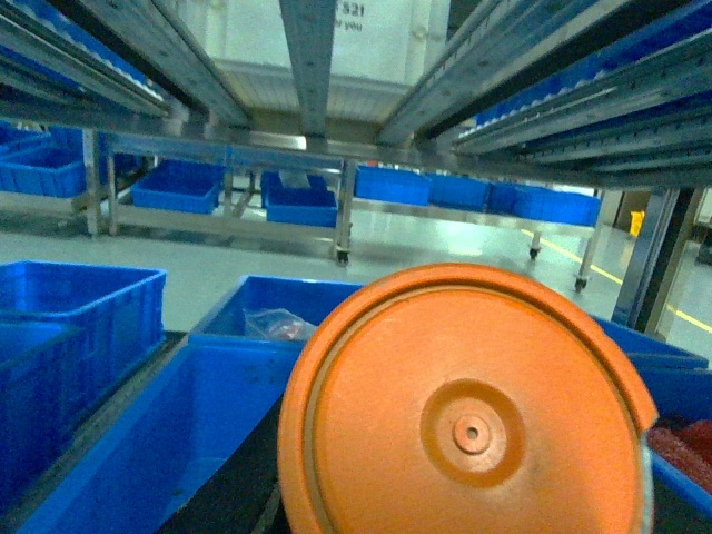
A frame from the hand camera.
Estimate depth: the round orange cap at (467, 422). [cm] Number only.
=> 6.8
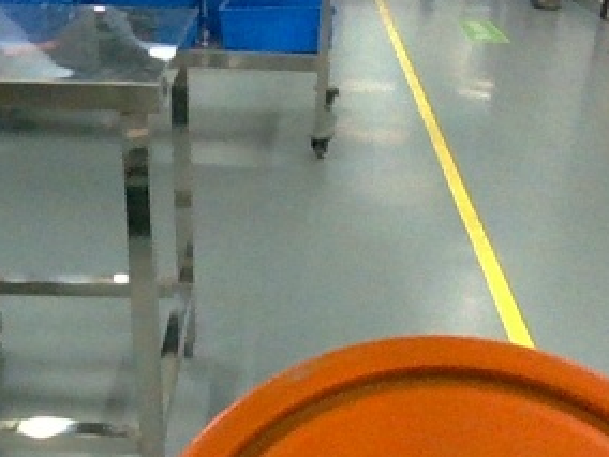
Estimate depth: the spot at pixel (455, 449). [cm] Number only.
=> 6.9
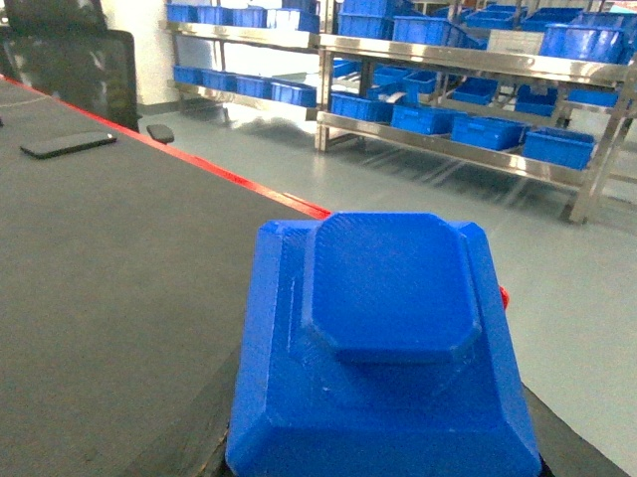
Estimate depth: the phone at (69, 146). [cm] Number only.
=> 83.8
